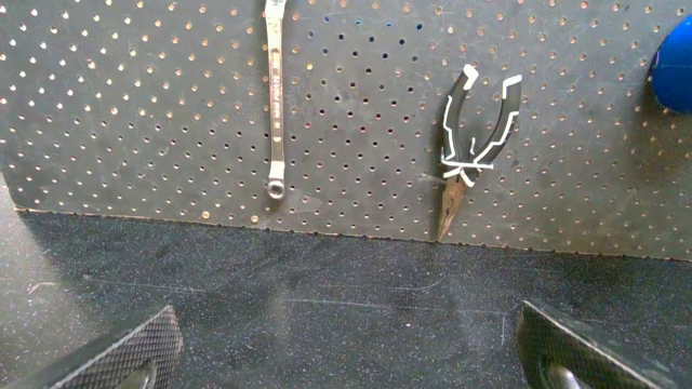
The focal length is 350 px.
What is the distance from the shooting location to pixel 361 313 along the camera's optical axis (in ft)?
0.95

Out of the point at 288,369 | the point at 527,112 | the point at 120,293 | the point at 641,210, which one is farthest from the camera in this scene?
the point at 641,210

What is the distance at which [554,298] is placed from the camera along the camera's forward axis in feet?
1.04

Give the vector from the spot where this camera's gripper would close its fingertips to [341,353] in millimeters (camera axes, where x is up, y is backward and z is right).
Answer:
(-80, -159, 2)

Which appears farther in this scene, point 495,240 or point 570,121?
point 495,240

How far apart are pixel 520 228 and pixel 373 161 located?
0.571ft

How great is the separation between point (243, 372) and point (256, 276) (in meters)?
0.09

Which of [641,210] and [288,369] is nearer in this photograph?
[288,369]

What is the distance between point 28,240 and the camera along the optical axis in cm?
33.9

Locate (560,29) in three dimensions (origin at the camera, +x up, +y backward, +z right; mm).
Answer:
(137, -287, 184)

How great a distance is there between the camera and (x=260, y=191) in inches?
14.20

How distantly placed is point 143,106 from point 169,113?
24mm

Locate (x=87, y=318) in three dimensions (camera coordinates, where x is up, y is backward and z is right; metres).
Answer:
(-0.095, -0.267, -0.194)

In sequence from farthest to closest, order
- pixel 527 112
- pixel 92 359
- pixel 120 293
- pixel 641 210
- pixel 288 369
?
pixel 641 210
pixel 527 112
pixel 120 293
pixel 288 369
pixel 92 359

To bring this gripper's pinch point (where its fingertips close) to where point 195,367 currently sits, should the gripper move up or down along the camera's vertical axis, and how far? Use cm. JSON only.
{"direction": "down", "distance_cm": 8.3}

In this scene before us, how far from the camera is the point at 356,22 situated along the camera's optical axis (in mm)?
289

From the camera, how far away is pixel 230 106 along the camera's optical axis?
1.058 feet

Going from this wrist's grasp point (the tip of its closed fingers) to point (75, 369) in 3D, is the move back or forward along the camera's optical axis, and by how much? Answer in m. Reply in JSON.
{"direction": "back", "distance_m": 0.034}

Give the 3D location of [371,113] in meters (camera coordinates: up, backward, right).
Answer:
(0.075, -0.322, 0.030)

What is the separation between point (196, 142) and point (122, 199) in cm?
11.1

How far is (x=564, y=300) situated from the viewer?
0.32 m

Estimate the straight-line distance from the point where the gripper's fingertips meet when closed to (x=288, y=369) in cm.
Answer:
17.3

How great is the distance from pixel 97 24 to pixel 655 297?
56.0 cm

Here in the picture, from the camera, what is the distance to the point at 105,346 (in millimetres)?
71

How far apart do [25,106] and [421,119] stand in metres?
0.37

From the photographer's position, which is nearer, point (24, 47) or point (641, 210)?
point (24, 47)

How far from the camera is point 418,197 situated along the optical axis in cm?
35.7
